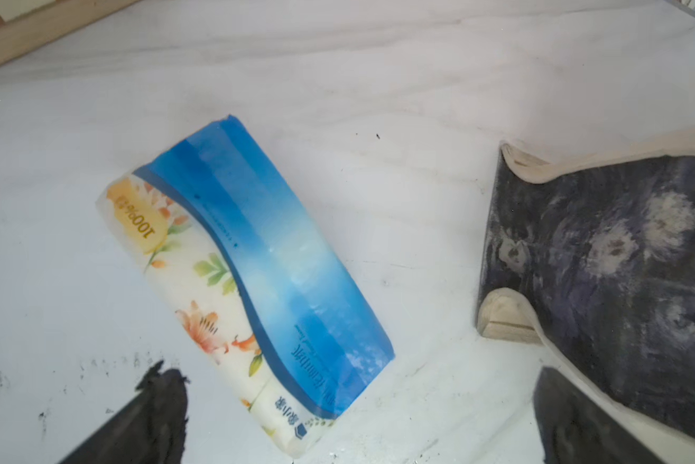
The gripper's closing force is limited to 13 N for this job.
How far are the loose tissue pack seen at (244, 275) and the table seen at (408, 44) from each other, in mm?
230 mm
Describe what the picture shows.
A blue and white floral tissue pack lies on a pale marble-patterned surface, with a dark, open-ended item with cream edges to the right and two dark gripper fingers at the bottom.
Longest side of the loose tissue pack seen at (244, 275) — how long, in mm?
131 mm
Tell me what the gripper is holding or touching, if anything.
The gripper doesn't appear to be holding anything; its dark fingers are apart at the bottom of the view.
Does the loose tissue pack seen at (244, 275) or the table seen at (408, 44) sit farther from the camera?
the table
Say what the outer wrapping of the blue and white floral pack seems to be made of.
It seems to be made of thin, shiny plastic film.
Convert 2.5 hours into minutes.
150 minutes
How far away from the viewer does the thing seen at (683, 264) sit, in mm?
186 mm
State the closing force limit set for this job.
13 N
